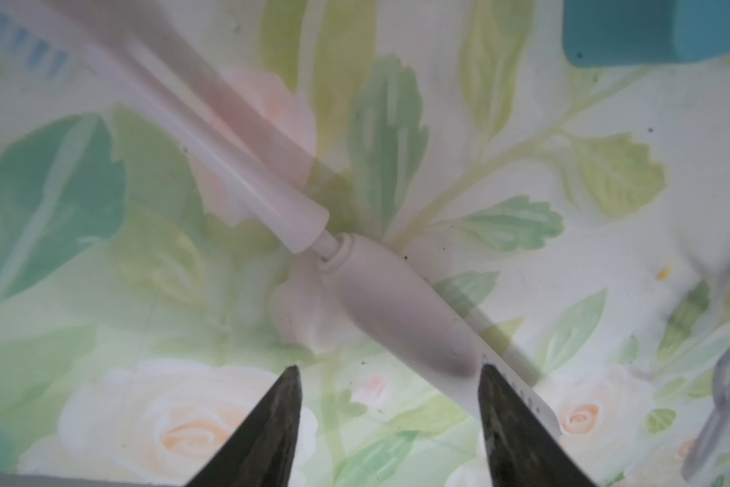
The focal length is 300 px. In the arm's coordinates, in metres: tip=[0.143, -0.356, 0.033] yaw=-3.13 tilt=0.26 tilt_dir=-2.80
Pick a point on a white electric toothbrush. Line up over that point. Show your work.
White electric toothbrush: pixel (392, 309)
Going straight down, the gripper lands at: (379, 333)
Gap right in the picture ≈ 0.000 m
Gap up in the picture ≈ 0.027 m
Picture right, in the arm's axes = (cos(yaw), sin(yaw)) = (cos(-3.13), sin(-3.13)) = (-1.000, -0.012)
Picture up, in the arm's axes = (-sin(yaw), cos(yaw)) = (0.012, -1.000)
Move = gap right · picture right + gap up · picture up = 0.000 · (-1.000, -0.012) + 0.027 · (0.012, -1.000) = (0.000, -0.027) m
New position = tip + move = (0.143, -0.356) + (0.000, -0.027) = (0.143, -0.383) m
Length of the move = √(0.000² + (-0.027)²) = 0.027 m
Lined up to begin with (within 0.02 m)? 0.027 ≥ 0.02, so no
